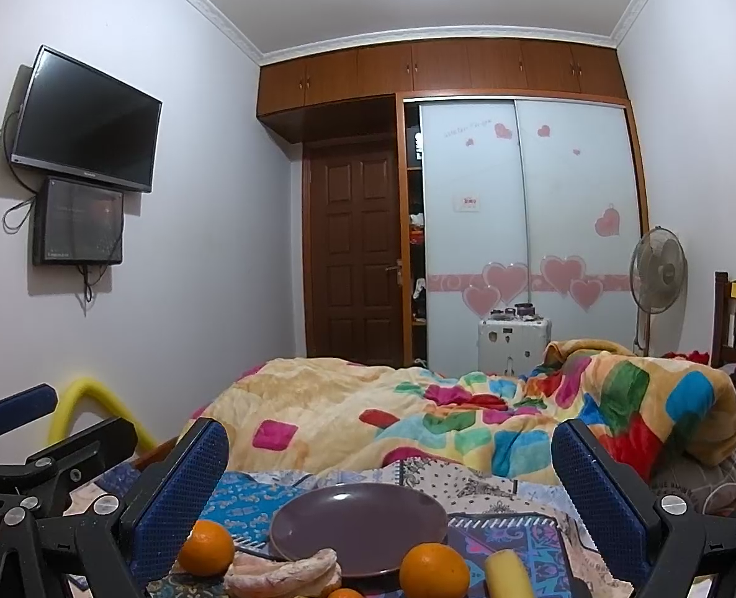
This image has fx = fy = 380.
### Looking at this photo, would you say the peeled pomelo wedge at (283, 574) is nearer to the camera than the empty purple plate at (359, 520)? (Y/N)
Y

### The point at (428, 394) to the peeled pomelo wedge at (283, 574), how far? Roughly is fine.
Around 0.88 meters

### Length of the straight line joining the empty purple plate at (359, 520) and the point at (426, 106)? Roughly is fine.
Around 2.40 meters

